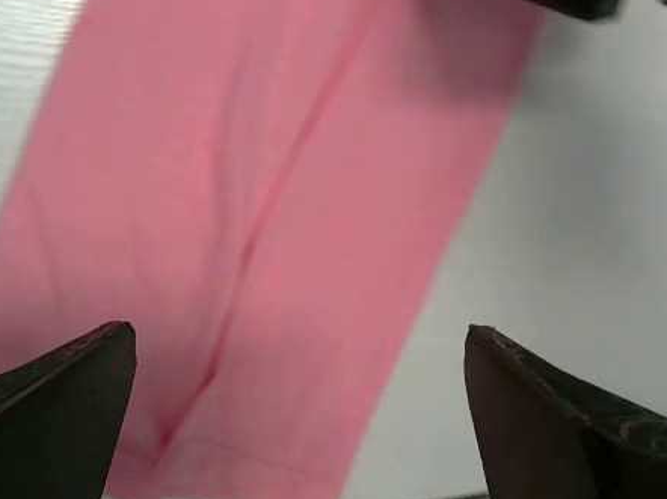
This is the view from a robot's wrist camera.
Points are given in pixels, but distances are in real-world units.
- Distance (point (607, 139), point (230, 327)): 260mm
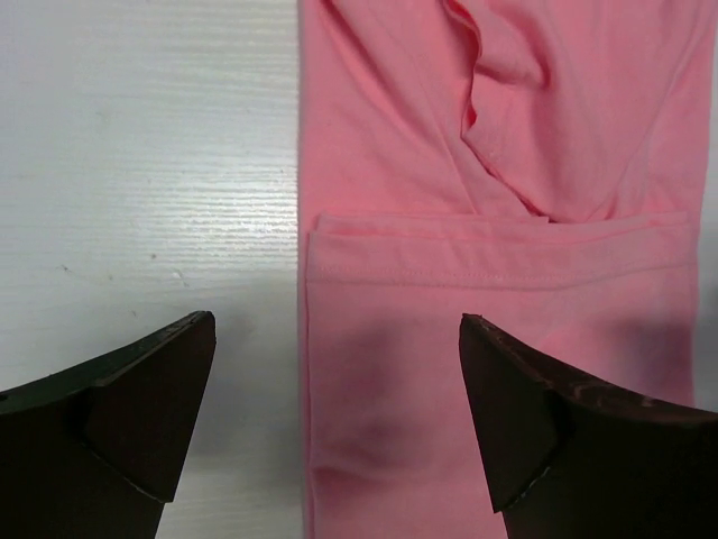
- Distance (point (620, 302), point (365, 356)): 148mm
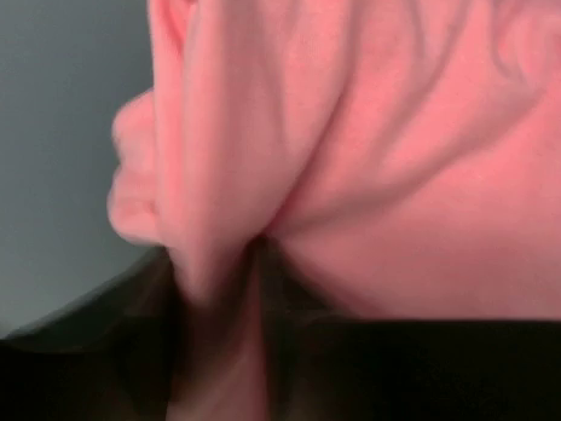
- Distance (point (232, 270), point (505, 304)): 85mm
